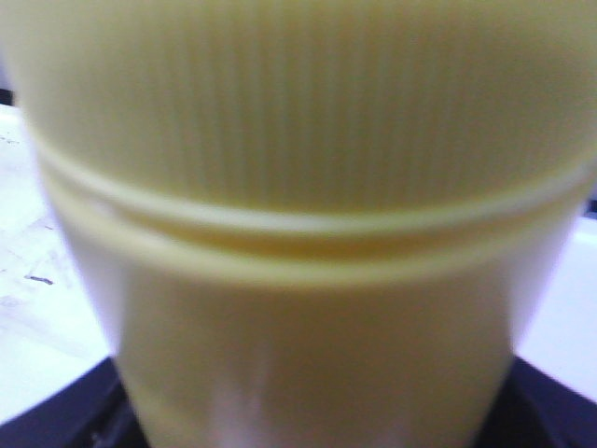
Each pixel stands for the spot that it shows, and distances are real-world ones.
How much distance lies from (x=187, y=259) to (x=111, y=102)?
6.3 centimetres

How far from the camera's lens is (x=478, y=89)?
0.15 meters

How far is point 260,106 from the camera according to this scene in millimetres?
137

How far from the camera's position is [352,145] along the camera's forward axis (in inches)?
5.58

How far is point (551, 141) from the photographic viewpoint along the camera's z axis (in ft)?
0.55

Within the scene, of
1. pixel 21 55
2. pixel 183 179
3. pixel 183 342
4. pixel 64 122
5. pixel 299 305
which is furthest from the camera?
pixel 64 122

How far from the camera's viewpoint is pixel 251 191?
14.6 cm

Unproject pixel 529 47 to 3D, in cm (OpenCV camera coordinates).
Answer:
(7.5, -5.4, 15.0)

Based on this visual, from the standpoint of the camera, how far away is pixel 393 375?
73mm

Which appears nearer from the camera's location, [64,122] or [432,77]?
[432,77]

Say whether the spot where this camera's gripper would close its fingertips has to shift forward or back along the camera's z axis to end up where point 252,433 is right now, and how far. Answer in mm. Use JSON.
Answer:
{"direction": "back", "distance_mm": 34}

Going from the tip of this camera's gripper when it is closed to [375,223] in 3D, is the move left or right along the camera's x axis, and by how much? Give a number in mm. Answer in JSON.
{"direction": "right", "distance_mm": 22}

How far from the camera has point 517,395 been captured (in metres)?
0.07

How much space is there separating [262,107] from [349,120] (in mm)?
26

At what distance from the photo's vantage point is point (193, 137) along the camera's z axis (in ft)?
0.47

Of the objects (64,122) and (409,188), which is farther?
(64,122)

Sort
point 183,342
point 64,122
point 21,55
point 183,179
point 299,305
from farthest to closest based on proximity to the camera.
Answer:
point 64,122 > point 183,179 > point 21,55 > point 299,305 > point 183,342

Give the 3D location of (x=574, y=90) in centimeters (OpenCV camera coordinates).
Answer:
(9.3, -4.1, 15.5)

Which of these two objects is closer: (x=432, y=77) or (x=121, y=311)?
(x=121, y=311)

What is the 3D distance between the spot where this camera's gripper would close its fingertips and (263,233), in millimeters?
38

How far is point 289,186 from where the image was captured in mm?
144

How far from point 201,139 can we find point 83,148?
0.06 meters

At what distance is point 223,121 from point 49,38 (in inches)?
2.62

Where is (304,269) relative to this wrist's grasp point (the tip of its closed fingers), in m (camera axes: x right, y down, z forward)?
(-0.001, -0.017, 0.008)

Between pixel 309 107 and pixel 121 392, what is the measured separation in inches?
3.72

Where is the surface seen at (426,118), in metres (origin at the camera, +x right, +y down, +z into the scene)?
(0.041, -0.030, 0.145)
